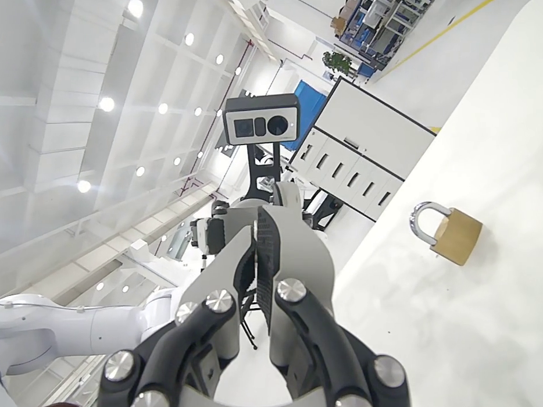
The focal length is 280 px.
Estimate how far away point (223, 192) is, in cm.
580.9
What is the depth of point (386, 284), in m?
0.352
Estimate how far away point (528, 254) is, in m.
0.188
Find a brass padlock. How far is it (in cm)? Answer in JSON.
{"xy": [456, 237], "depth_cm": 24.7}
